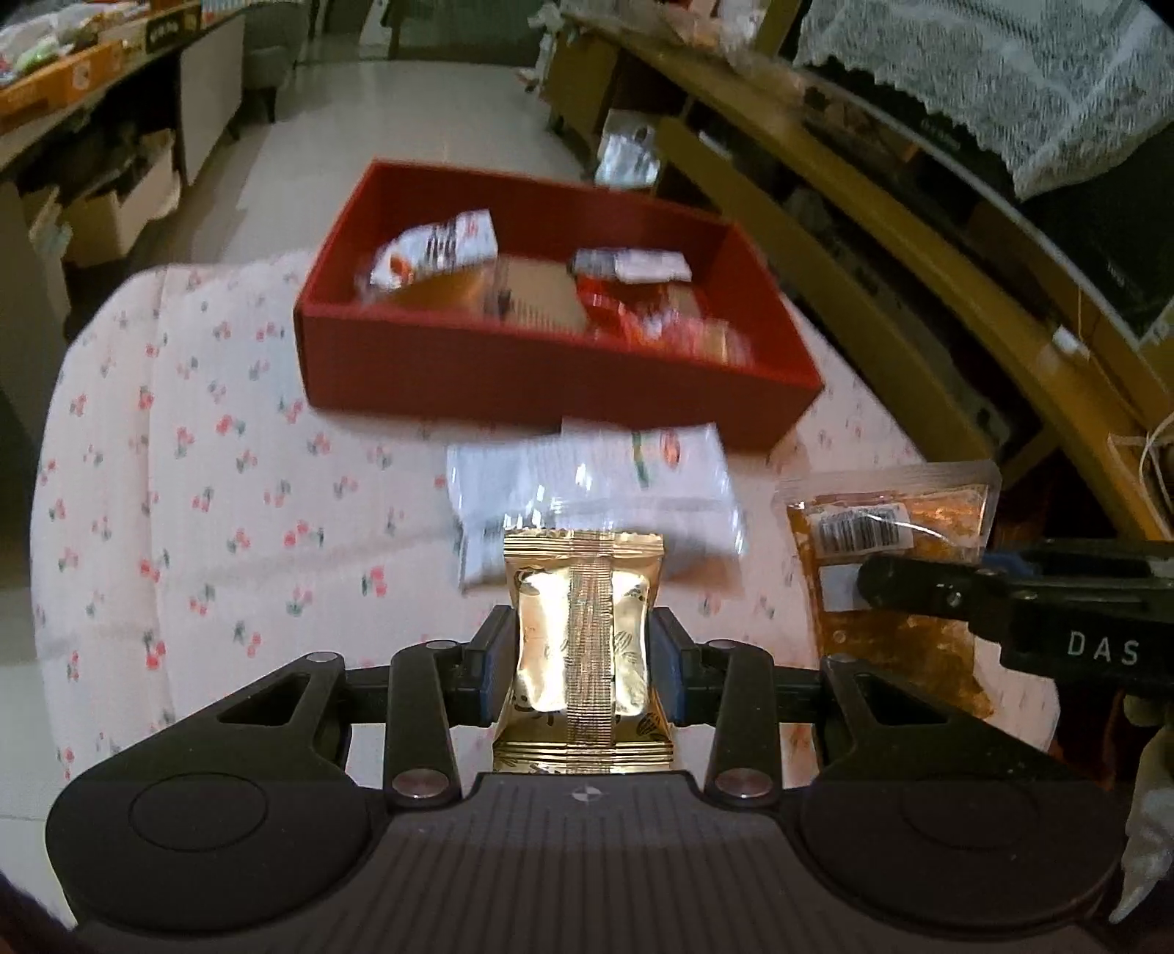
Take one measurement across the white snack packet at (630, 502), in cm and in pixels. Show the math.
True span ≈ 13.8 cm
Edges: (455, 513), (734, 497)
Span in pixels = √((734 - 455)² + (513 - 497)²) = 279 px
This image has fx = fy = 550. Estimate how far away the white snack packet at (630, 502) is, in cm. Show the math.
Depth = focal length × true span / span in pixels = 550 × 13.8 / 279 = 27.2 cm
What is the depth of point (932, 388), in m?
0.42
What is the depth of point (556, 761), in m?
0.13
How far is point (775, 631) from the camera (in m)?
0.28
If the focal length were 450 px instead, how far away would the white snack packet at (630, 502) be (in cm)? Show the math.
Depth = focal length × true span / span in pixels = 450 × 13.8 / 279 = 22.3 cm
